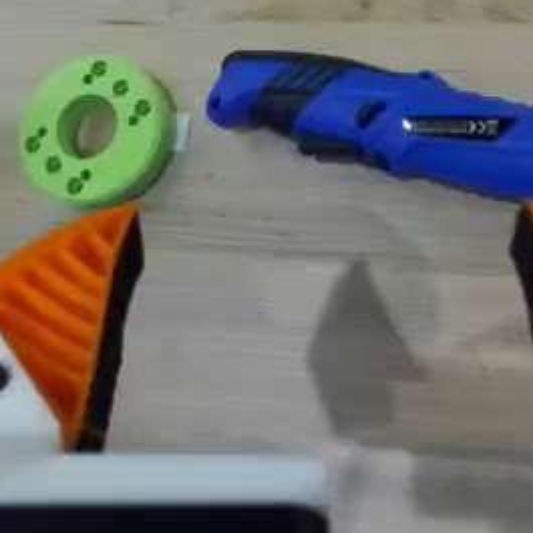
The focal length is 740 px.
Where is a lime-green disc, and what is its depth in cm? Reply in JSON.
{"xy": [97, 83], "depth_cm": 42.0}
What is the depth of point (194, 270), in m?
0.406
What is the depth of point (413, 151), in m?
0.336
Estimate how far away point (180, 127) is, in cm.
42.5
